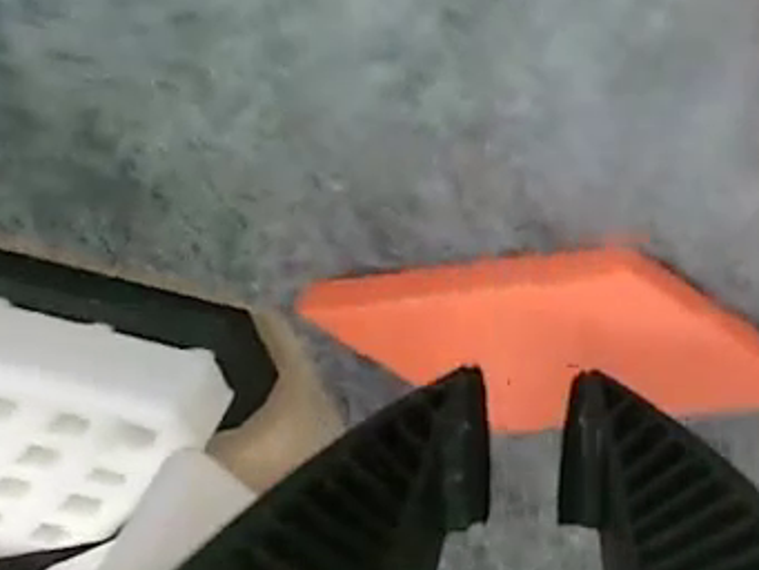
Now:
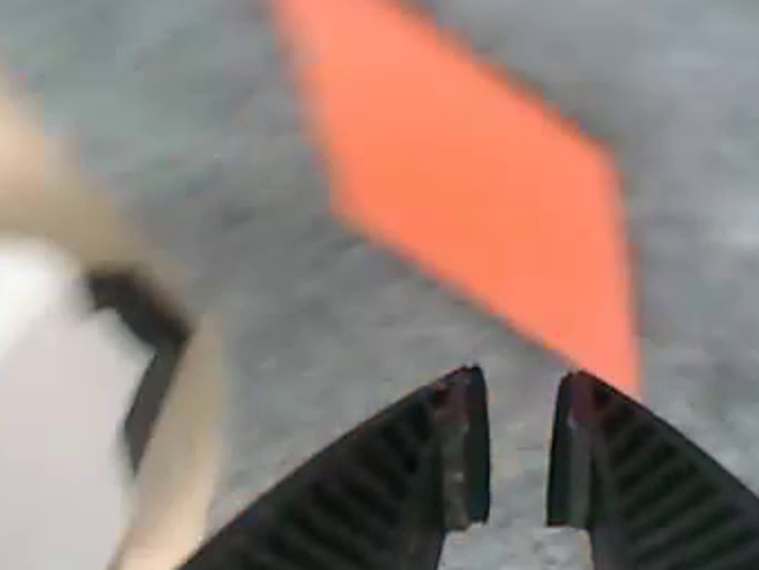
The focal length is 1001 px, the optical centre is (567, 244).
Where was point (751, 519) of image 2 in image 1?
on the gripper
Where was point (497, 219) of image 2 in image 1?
out of view
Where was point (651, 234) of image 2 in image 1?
out of view
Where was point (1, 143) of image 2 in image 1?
hidden
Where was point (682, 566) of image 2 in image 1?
on the gripper
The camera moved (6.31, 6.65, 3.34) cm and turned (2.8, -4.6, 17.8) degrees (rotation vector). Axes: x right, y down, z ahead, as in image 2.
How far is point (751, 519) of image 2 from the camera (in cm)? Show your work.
In image 1: it moves with the camera, so can't triangulate
Estimated depth: about 10.0 cm
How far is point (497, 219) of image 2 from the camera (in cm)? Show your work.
In image 1: out of view, so can't triangulate
Estimated depth: about 13.4 cm
